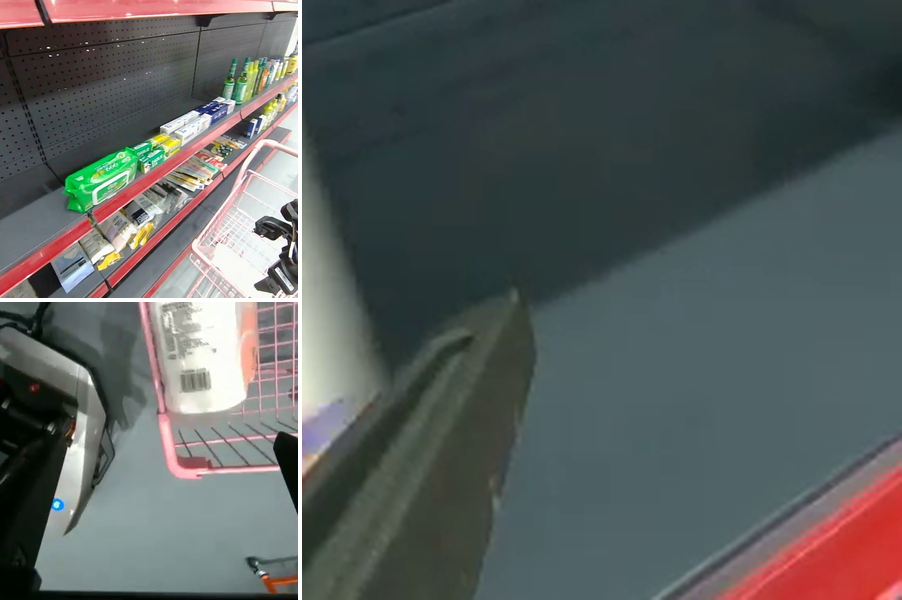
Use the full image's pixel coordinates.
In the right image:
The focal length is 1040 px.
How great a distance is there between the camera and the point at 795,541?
1.044 ft

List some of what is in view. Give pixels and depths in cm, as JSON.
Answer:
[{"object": "grey shelf board", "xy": [770, 300], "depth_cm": 40.4}]

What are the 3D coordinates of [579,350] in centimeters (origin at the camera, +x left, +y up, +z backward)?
(0.7, -1.9, -40.3)

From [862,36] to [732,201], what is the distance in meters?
0.171

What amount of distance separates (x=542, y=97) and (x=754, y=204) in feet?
0.512

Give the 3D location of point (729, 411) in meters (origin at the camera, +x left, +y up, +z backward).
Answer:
(-0.044, -0.038, -0.361)

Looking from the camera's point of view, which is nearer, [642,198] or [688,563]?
[688,563]

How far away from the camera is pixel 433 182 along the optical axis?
515 millimetres

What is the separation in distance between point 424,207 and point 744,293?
0.161 m

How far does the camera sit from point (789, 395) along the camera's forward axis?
359 mm

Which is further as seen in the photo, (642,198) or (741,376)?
(642,198)

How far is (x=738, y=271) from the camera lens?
1.388 feet

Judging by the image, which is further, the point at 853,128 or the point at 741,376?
the point at 853,128

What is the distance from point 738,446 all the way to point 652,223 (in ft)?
0.465

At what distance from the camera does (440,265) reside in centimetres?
46.4

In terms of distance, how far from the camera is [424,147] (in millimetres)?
540

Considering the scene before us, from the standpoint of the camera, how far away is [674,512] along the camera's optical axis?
332 mm

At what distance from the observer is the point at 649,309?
16.36 inches
